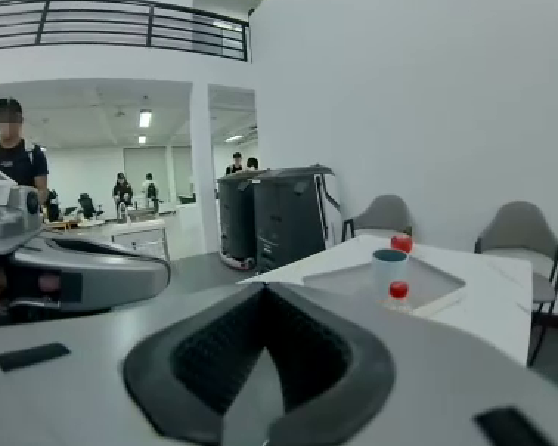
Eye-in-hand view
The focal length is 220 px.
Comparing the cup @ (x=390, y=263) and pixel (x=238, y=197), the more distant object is pixel (x=238, y=197).
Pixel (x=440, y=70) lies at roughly 1.10 m from the camera.
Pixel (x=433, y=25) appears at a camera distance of 1.00 m.
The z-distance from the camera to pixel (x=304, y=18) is 1.85 m.
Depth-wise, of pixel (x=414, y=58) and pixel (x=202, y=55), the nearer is pixel (x=414, y=58).
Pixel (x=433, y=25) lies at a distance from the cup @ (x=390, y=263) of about 1.72 m.
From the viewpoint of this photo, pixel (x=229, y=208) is 2.39 m away.
